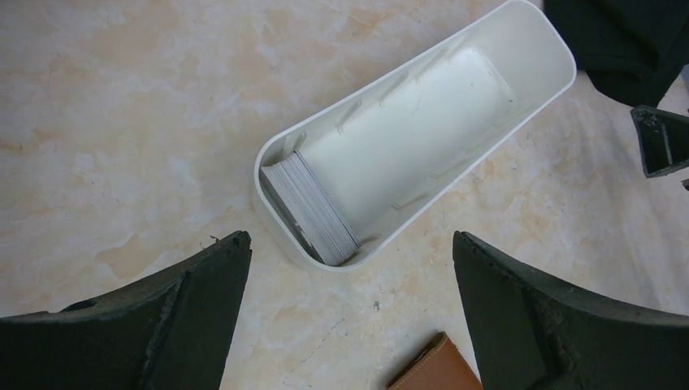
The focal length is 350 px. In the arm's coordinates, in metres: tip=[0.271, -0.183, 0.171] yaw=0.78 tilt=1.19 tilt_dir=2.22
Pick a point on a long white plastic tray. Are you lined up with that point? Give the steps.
Long white plastic tray: pixel (391, 145)
Spot straight below the gripper: (312, 260)
Gap right in the picture ~ 0.090 m
Gap up in the picture ~ 0.122 m
Picture right, in the arm's axes = (cos(yaw), sin(yaw)) = (cos(0.78), sin(0.78)) = (0.711, 0.703)
Picture up, in the arm's axes = (-sin(yaw), cos(yaw)) = (-0.703, 0.711)
Move = gap right * picture right + gap up * picture up = 0.090 * (0.711, 0.703) + 0.122 * (-0.703, 0.711) = (-0.022, 0.150) m
New position = tip + move = (0.271, -0.183) + (-0.022, 0.150) = (0.249, -0.033) m
Distance to move = sqrt((-0.022)**2 + 0.150**2) = 0.152 m
Lined up (within 0.02 m)? 0.152 >= 0.02, so no
